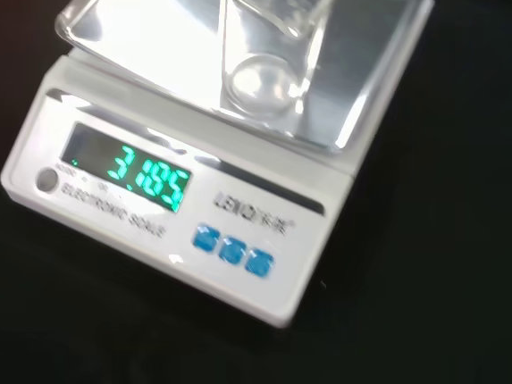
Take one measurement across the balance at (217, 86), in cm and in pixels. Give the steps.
Physical size ~ 19.3 cm
Edges: (59, 15), (365, 153)
Size in the image = sqrt((365 - 59)**2 + (153 - 15)**2) = 336 px
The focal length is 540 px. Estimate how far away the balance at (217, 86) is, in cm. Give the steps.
Depth = focal length * physical size / size in the image = 540 * 19.3 / 336 = 31.0 cm
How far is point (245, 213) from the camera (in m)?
0.30
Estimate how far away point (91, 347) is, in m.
0.30
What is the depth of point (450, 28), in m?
0.43
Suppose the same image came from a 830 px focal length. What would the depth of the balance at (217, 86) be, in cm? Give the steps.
Depth = focal length * physical size / size in the image = 830 * 19.3 / 336 = 47.7 cm
